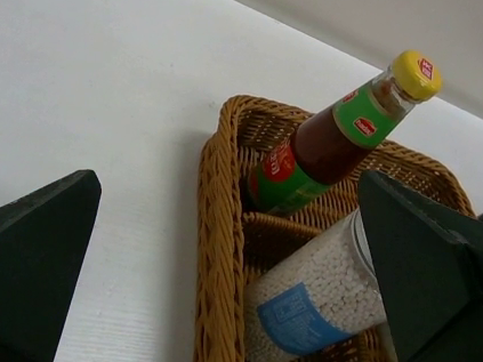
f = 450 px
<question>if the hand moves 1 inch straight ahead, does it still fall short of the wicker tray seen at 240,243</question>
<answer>Yes</answer>
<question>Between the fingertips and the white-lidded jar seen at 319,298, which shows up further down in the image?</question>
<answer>The white-lidded jar seen at 319,298</answer>
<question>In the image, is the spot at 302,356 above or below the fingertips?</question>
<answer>Below</answer>
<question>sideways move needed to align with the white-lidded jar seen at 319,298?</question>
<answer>Right: 4.8 centimeters</answer>
